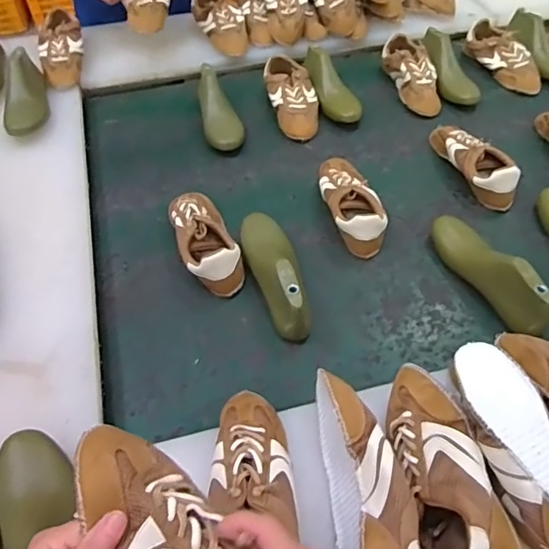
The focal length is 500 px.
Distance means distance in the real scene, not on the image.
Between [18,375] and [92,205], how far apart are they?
36.6cm

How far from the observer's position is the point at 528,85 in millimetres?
1121

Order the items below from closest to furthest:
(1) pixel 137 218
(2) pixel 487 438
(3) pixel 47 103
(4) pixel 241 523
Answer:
(4) pixel 241 523, (2) pixel 487 438, (1) pixel 137 218, (3) pixel 47 103

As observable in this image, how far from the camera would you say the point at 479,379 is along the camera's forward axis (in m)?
0.54

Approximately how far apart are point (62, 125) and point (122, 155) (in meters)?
0.12

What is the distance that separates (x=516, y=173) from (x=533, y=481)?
0.56 m

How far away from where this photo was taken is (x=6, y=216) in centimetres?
80.7

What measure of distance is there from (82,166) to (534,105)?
37.11 inches

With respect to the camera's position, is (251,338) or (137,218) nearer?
(251,338)

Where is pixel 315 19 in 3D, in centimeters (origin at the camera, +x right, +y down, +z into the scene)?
(9.8, -60.2, 119.0)

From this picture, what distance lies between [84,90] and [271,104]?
0.41m

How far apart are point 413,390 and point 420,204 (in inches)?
17.65

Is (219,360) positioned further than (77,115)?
No

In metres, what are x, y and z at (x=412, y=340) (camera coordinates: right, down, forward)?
(0.199, 0.095, 0.727)

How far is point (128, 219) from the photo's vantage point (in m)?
0.89

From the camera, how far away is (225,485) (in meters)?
0.51

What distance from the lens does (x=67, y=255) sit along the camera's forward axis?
0.77 m

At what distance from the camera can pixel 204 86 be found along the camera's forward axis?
1.05 m

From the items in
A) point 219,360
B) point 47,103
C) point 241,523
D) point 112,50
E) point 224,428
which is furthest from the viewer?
point 112,50

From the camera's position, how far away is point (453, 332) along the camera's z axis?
73.6cm

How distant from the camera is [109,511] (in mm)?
346

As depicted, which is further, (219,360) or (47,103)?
(47,103)

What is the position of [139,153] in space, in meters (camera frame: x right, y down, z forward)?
(-0.270, -0.242, 1.007)
